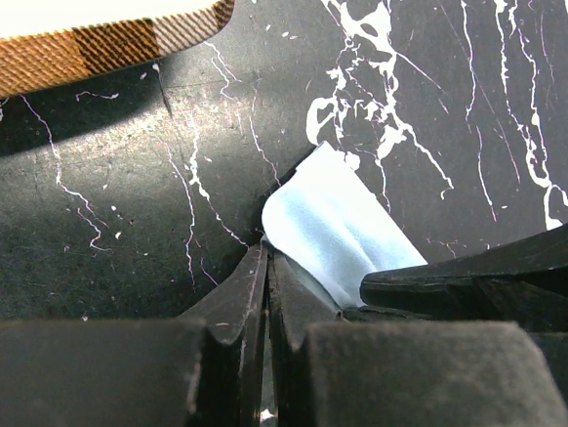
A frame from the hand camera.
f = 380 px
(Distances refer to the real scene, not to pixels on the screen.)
For the log: distance between point column 111, row 99 and point column 96, row 61?
50 mm
Give me the range from the camera to point column 446, row 319.
137 mm
Now find how far point column 305, row 250 is from point column 515, row 295.
74 mm
Depth of point column 492, row 10 from the viewer?
207 mm
Which one is deeper in the image, point column 515, row 295 or point column 305, row 250?
point column 305, row 250
camera to point column 111, row 99 distance pls
125 mm
Please identify which of point column 96, row 61 and point column 470, row 24 is nearest the camera.
point column 96, row 61
